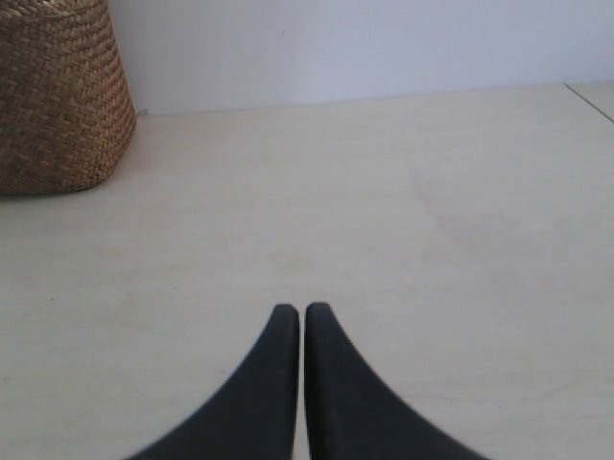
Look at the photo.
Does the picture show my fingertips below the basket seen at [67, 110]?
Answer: Yes.
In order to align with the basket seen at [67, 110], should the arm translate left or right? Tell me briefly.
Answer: Left, I think.
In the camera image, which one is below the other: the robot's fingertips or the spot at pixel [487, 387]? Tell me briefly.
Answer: In the camera image, the spot at pixel [487, 387] is below the robot's fingertips.
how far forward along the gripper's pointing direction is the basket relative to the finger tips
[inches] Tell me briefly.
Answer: The basket is 14.6 in ahead.
